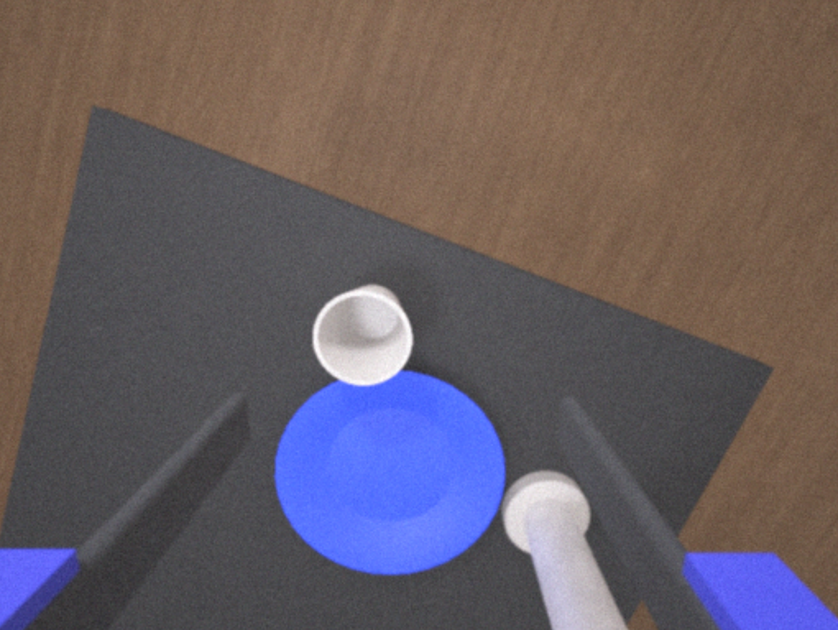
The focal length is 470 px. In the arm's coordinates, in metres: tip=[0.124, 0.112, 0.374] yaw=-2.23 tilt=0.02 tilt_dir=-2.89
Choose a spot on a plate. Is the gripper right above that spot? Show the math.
Plate: at (390, 472)
Going straight down, the gripper lands at: (415, 271)
Gap right in the picture ≈ -0.024 m
Gap up in the picture ≈ -0.214 m
Picture right, in the arm's axes = (cos(yaw), sin(yaw)) = (cos(-2.23), sin(-2.23)) = (-0.612, -0.790)
Picture up, in the arm's axes = (-sin(yaw), cos(yaw)) = (0.790, -0.612)
Move = gap right × picture right + gap up × picture up = -0.024 × (-0.612, -0.790) + (-0.214) × (0.790, -0.612) = (-0.154, 0.150) m
New position = tip + move = (0.124, 0.112) + (-0.154, 0.150) = (-0.030, 0.262) m
Distance to move = √((-0.154)² + 0.150²) = 0.215 m
Lined up (within 0.02 m)? 0.215 ≥ 0.02, so no
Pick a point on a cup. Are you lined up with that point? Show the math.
Cup: at (363, 336)
Going straight down, the gripper lands at: (415, 271)
Gap right in the picture ≈ -0.049 m
Gap up in the picture ≈ -0.064 m
Picture right, in the arm's axes = (cos(yaw), sin(yaw)) = (cos(-2.23), sin(-2.23)) = (-0.612, -0.790)
Picture up, in the arm's axes = (-sin(yaw), cos(yaw)) = (0.790, -0.612)
Move = gap right × picture right + gap up × picture up = -0.049 × (-0.612, -0.790) + (-0.064) × (0.790, -0.612) = (-0.021, 0.078) m
New position = tip + move = (0.124, 0.112) + (-0.021, 0.078) = (0.103, 0.190) m
Distance to move = √((-0.021)² + 0.078²) = 0.081 m
Lined up (within 0.02 m)? 0.081 ≥ 0.02, so no
